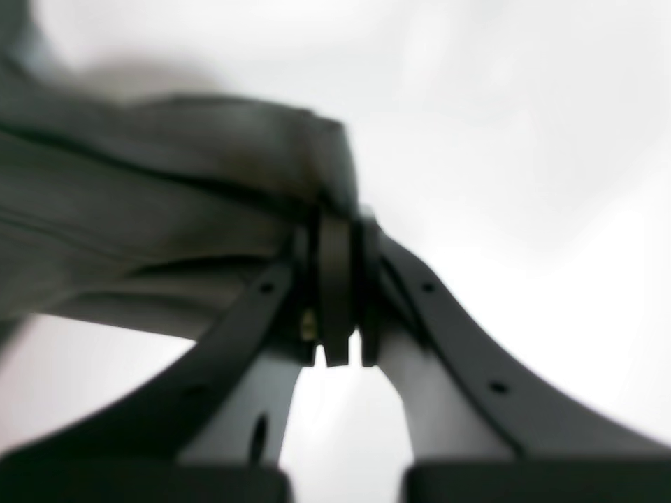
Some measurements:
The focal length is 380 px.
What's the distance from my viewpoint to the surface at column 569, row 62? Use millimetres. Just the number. 193
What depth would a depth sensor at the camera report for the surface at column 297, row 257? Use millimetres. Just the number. 97
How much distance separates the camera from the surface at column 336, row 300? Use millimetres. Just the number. 95
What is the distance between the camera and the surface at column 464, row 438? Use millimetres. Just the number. 58
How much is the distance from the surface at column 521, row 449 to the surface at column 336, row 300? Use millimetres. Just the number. 55
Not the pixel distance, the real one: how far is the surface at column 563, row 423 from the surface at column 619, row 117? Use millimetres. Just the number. 211
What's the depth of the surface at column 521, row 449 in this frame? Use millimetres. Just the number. 46
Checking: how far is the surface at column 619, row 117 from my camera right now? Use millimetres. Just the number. 197
